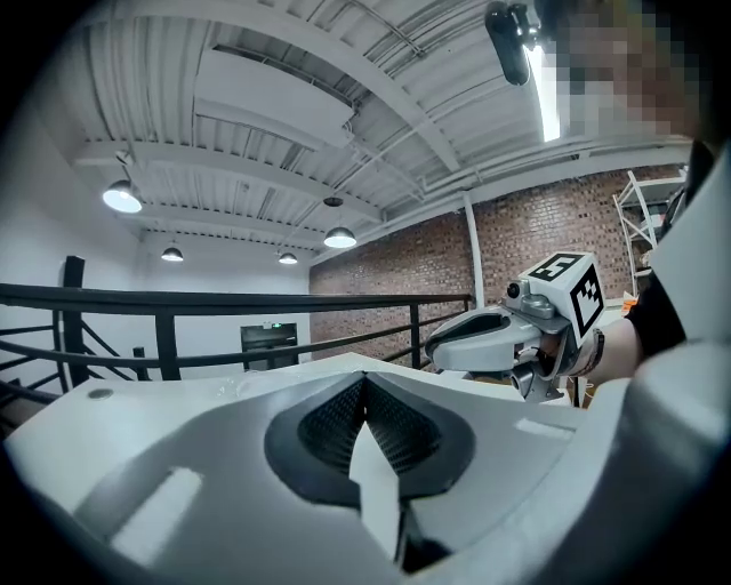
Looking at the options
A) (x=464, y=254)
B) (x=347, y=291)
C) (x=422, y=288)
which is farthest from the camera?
(x=347, y=291)

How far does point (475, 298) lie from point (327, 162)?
3220 millimetres

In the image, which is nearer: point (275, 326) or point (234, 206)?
point (234, 206)

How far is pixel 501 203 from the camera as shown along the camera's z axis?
7.189 feet

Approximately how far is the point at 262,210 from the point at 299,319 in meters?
3.992

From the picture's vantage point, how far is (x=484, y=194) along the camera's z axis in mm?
2329

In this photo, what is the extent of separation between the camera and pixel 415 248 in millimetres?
3399

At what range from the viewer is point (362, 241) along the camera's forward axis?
176.13 inches

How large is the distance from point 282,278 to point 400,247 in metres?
4.337

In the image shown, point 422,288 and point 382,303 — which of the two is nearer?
point 382,303

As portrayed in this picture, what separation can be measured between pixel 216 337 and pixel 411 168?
6.396 m

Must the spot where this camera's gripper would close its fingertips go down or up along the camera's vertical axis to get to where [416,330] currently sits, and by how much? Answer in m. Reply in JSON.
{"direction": "down", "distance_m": 0.298}

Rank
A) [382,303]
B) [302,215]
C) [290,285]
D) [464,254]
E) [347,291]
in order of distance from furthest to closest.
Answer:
[290,285]
[347,291]
[302,215]
[464,254]
[382,303]

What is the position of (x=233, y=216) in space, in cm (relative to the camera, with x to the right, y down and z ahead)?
(-316.3, -172.9, 338.8)

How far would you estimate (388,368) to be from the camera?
456 mm

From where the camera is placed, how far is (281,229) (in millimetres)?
4256

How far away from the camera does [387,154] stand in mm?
2197

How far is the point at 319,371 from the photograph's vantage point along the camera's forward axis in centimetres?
44.9

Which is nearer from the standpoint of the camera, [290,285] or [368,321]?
[368,321]

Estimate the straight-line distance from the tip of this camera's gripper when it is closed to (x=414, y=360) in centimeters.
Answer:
141.5

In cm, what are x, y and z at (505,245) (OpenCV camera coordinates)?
(215.6, -66.9, 220.2)

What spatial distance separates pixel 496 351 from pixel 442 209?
341.5cm

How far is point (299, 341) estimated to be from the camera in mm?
6140

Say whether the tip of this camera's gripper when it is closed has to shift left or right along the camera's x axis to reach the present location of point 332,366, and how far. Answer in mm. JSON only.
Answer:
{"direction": "left", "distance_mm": 106}

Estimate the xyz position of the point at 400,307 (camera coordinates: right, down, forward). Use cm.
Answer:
(73.7, 41.3, 360.1)

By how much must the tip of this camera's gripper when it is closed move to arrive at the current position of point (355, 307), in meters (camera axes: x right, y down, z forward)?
(-0.061, 0.053, 0.827)

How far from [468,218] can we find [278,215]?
4.141 m
